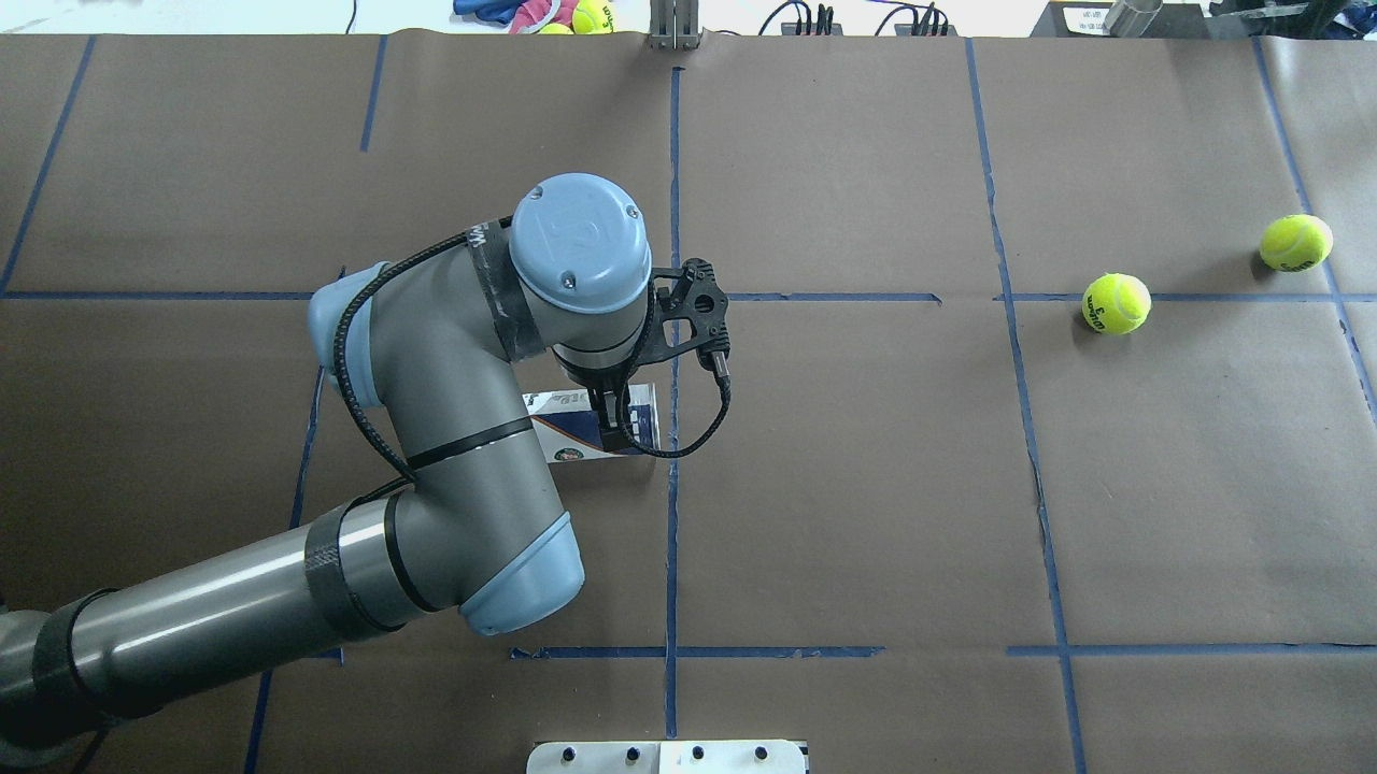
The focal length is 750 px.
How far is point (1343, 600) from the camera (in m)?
0.785
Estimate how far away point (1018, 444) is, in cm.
83.5
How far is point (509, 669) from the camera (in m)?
0.751
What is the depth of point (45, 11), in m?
1.165
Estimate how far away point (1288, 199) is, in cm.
95.2
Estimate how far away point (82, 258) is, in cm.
89.9
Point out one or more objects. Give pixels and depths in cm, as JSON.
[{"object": "yellow tennis ball", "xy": [1297, 242], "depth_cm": 86.8}, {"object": "yellow tennis ball", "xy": [1112, 303], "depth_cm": 83.3}, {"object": "aluminium frame post", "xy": [673, 24], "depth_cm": 99.2}, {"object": "small metal cup", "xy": [1124, 18], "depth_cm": 107.7}, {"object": "blue and pink cloth", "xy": [525, 17], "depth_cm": 116.4}]
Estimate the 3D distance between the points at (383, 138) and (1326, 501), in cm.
118.7
